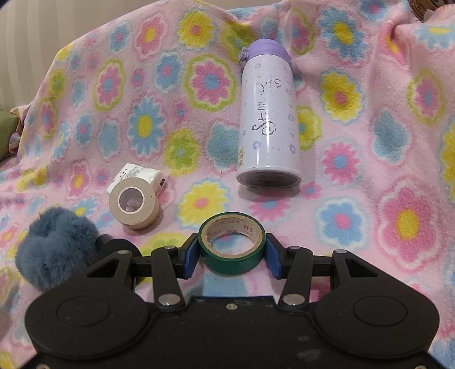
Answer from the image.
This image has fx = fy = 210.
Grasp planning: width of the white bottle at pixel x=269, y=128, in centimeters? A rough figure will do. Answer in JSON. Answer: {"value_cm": 6}
